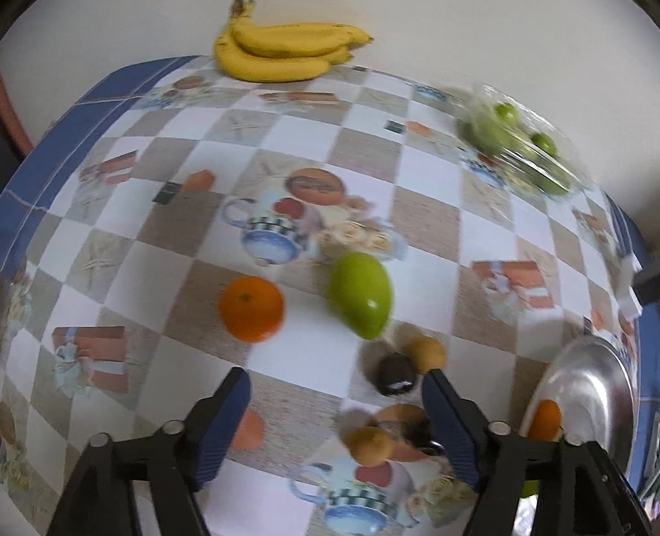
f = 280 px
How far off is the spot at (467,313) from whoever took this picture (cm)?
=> 19.4
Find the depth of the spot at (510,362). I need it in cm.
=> 18.0
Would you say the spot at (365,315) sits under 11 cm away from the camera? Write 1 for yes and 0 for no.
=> 0
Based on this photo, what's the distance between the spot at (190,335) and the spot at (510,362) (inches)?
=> 9.4
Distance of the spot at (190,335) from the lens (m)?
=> 0.167
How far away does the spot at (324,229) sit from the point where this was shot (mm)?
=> 211
